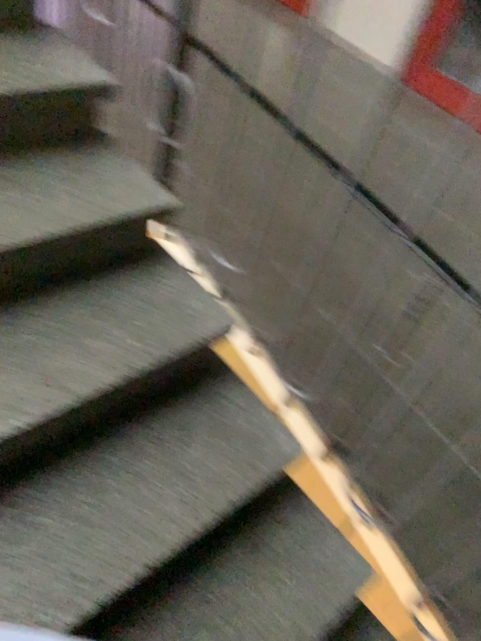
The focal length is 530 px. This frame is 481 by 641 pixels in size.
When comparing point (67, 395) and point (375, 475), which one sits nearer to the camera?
point (67, 395)

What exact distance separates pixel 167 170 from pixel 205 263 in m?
0.92

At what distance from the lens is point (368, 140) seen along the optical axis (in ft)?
13.1

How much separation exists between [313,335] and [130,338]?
132 cm

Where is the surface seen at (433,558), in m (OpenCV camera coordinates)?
(0.65, 0.82, 1.77)

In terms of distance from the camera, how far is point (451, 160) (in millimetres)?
4078

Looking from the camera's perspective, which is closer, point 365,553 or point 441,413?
point 365,553

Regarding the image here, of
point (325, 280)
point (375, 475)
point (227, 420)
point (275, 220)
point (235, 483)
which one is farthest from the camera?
point (275, 220)

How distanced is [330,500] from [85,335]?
725 millimetres

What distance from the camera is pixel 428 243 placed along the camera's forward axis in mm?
3184

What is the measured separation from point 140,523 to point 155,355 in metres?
0.35

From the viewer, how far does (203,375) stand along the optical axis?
128 cm

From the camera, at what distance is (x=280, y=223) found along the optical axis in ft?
9.54

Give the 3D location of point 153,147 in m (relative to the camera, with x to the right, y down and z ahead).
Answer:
(-0.52, -0.99, 3.15)

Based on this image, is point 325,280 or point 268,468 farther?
point 325,280

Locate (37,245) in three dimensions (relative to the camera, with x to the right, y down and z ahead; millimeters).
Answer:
(-440, -149, 1153)

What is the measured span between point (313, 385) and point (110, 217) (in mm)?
1271

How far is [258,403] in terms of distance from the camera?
1367 mm

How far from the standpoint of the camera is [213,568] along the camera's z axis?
3.84ft

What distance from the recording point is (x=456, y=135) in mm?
4508

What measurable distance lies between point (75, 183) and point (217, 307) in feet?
1.50

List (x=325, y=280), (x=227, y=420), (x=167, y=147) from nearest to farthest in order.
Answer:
(x=227, y=420) → (x=325, y=280) → (x=167, y=147)

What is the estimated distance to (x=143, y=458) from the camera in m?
1.15
